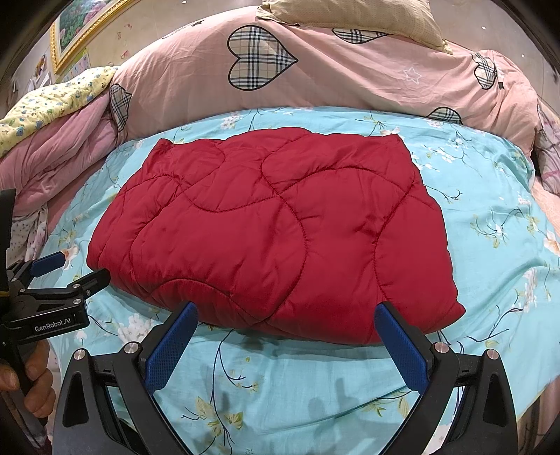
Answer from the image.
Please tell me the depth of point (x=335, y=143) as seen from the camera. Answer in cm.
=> 24 cm
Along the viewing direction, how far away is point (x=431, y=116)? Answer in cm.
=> 43 cm
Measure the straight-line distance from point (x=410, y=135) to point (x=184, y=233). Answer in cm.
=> 53 cm
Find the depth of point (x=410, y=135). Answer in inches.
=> 16 in
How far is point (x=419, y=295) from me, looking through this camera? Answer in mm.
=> 136 mm
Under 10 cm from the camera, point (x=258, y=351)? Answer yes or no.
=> no
